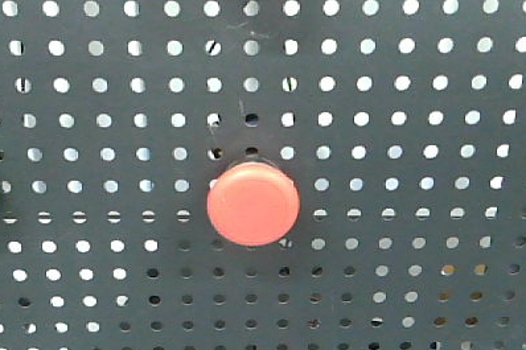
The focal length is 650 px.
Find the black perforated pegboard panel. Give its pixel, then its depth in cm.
(112, 214), 29.8 cm
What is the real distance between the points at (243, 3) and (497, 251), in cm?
16.9
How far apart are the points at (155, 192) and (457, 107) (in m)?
0.14
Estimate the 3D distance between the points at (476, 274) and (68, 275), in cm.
19.8
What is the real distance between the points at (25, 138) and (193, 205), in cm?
7.9
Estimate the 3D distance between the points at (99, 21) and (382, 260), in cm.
16.8
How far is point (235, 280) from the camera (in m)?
0.32
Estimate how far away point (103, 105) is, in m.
0.28
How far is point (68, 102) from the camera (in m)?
0.27
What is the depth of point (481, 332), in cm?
33.5
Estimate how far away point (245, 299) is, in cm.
32.1
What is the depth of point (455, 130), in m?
0.28
